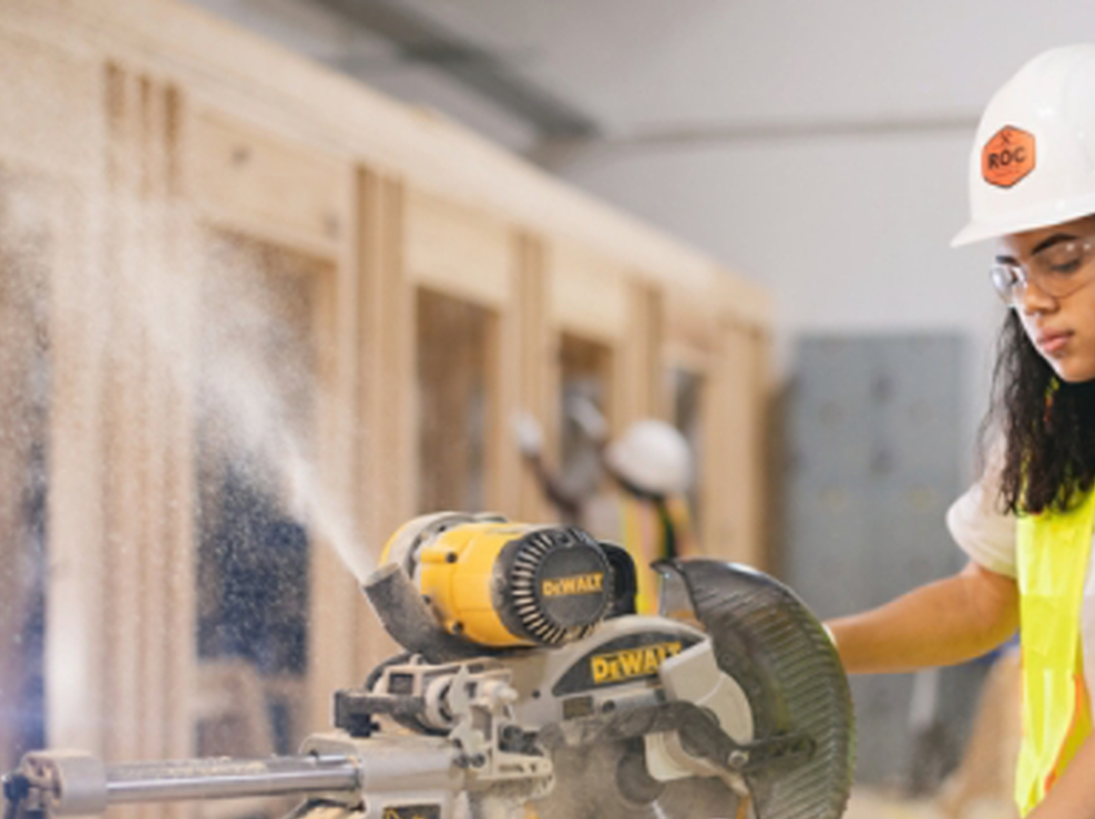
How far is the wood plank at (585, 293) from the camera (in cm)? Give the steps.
Endpoints: (583, 253), (583, 335)
True size ≈ 27.2 cm
Size in pixels = 335 − 253 = 82 px
Focal length ≈ 1510 px
Distance = focal length × true size ÷ size in pixels = 1510 × 27.2 ÷ 82 = 500.9 cm
